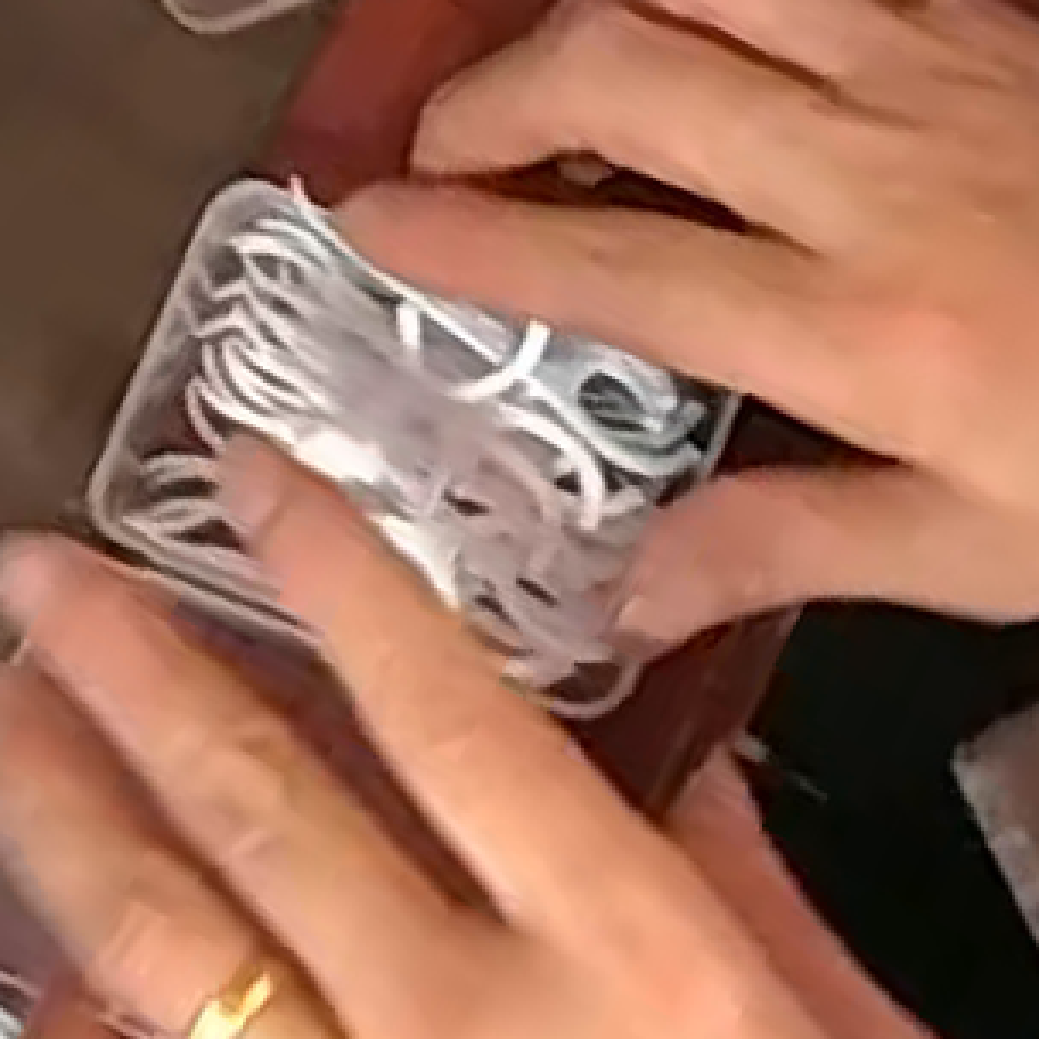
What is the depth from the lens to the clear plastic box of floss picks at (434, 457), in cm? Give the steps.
Edge pixels: (111, 428), (645, 664)
Physical size across the line of sight ~ 8.8 cm
Size in the image = sqrt((645 - 111)**2 + (664 - 428)**2) = 584 px
Focal length ~ 2220 px
Distance = focal length * physical size / size in the image = 2220 * 8.8 / 584 = 33.5 cm
